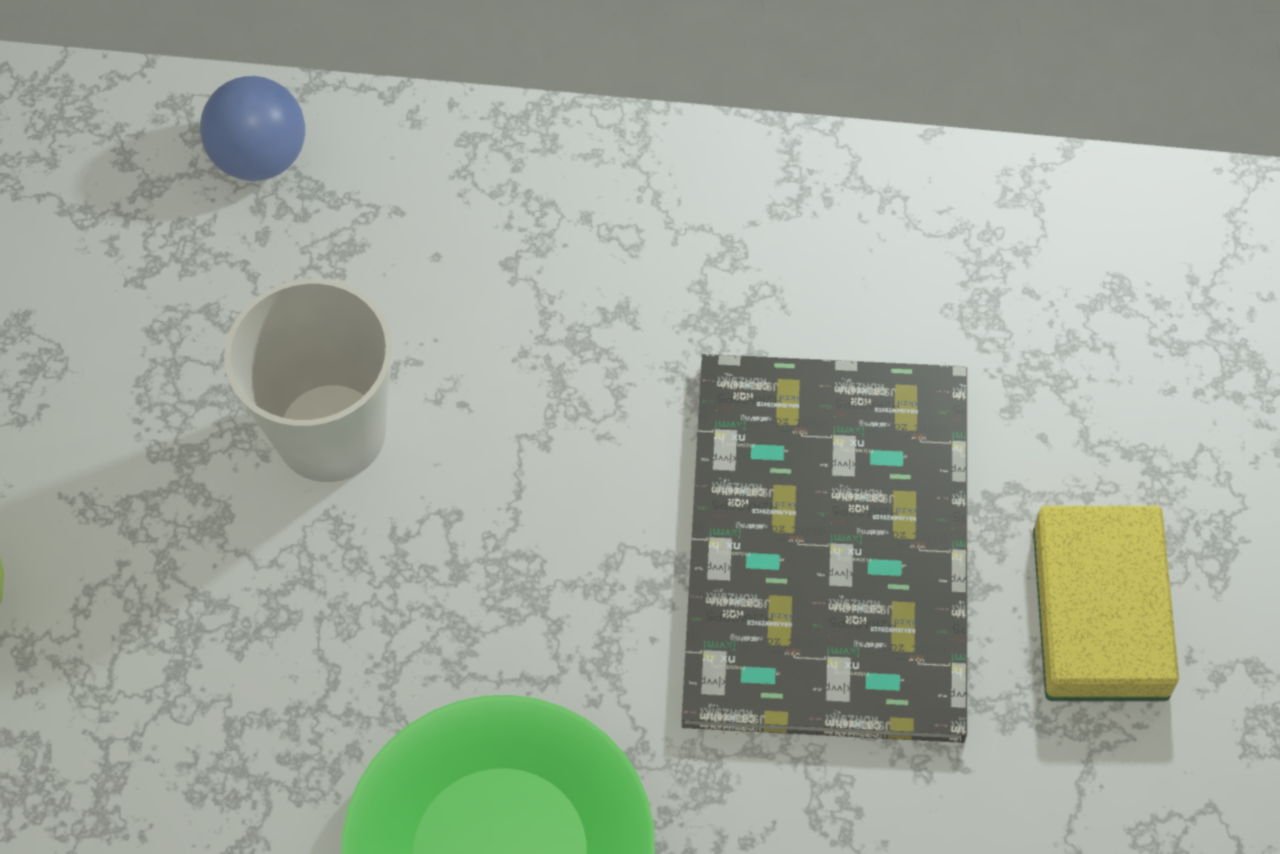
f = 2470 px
**will need to grip the ball, how wide is it
Reply in plain English.**
In reality, the ball is 6 cm wide.

**I'd like the real length of the sponge, please. Reply in plain English.**
The longest measurement of the sponge is around 10 cm.

**What's the distance to the cup from the camera position? Reply in plain English.**
The range from the camera to the cup is 129 cm.

